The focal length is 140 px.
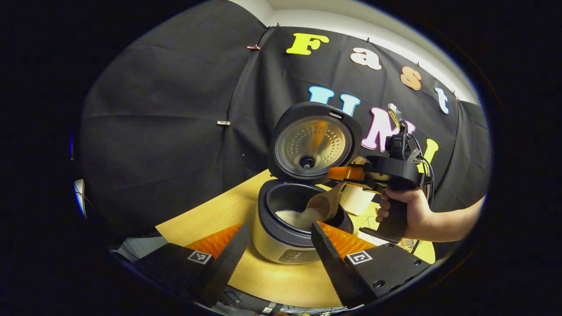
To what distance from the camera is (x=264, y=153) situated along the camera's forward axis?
0.891 metres

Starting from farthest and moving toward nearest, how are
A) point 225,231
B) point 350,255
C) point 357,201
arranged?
1. point 357,201
2. point 225,231
3. point 350,255

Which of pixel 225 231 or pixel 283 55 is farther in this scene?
pixel 283 55

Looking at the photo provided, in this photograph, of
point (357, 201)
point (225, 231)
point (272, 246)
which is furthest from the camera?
point (357, 201)

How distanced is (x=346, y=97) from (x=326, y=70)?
0.848 ft

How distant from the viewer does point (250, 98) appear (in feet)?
2.797

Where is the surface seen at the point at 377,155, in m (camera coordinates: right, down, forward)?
(0.590, -0.038, 0.709)

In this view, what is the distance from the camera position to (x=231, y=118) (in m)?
0.868

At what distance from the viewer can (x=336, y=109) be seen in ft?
0.868

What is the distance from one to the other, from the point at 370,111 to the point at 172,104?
1.075m

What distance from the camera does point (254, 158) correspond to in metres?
0.919

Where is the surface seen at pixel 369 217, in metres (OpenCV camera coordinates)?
(0.433, 0.313, 0.534)

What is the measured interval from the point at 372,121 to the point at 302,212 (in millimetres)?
722

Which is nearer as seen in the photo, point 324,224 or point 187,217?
point 324,224

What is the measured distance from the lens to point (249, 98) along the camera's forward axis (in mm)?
852

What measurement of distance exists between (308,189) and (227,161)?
2.297 ft

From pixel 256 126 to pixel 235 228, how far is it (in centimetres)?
83.5

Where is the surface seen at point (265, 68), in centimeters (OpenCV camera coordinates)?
(-10.5, -72.7, 77.6)

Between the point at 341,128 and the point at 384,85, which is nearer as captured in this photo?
the point at 341,128

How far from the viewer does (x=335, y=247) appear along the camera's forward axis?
3.29 inches

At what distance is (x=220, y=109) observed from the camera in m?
0.776

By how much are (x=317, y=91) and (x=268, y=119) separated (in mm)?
375

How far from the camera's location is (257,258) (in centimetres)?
26.0
